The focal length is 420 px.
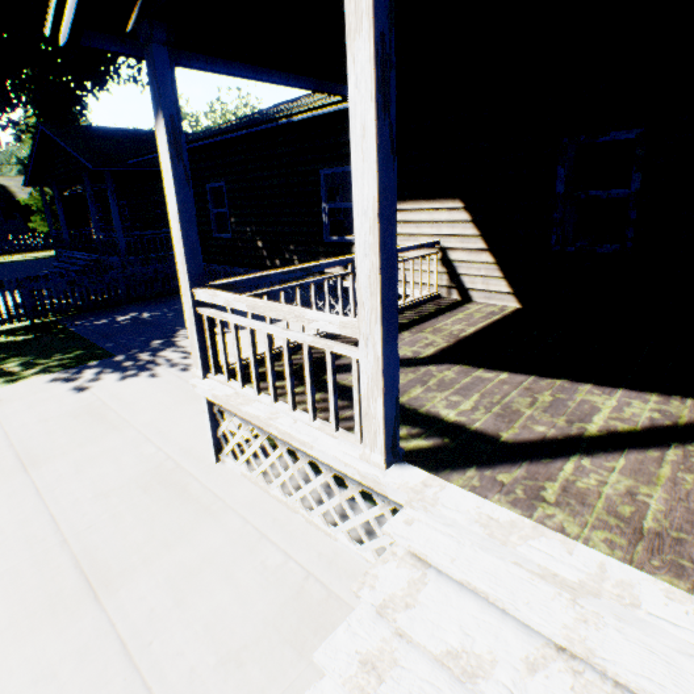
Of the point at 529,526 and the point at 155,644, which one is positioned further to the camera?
the point at 155,644

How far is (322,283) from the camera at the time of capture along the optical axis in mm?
10280

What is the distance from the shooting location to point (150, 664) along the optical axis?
2893 mm

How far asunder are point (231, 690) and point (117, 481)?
2.79 m

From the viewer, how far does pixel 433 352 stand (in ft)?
17.3

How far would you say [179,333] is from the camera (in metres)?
10.0

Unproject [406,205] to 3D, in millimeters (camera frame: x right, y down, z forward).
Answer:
(1147, -2745, 7979)

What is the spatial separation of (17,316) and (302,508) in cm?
1148

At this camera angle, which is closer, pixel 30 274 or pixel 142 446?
pixel 142 446

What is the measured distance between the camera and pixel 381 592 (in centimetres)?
244

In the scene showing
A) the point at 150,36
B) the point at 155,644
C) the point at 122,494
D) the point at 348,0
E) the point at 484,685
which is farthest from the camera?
the point at 122,494

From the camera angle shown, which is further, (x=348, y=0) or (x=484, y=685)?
(x=348, y=0)

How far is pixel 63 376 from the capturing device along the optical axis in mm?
7730

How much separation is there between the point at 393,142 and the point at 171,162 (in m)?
2.51

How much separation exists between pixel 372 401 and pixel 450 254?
18.0 ft

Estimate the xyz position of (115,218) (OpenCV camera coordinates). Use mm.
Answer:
(-8877, -4932, 15563)

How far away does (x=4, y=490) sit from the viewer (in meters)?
4.65

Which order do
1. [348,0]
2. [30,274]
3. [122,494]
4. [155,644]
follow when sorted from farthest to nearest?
[30,274]
[122,494]
[155,644]
[348,0]

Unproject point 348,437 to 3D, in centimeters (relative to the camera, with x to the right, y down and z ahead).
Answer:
(1, 69, 331)

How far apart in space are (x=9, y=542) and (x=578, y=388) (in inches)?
220

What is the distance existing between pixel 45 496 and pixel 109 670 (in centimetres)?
243

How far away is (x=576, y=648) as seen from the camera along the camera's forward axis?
76.0 inches

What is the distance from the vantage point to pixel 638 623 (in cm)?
197
